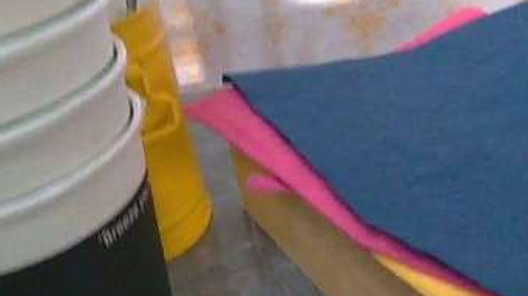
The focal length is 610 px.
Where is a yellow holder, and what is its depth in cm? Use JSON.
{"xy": [184, 208], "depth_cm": 29.1}
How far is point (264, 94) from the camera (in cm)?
27.2
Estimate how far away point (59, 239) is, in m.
0.151
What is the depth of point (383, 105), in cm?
26.2
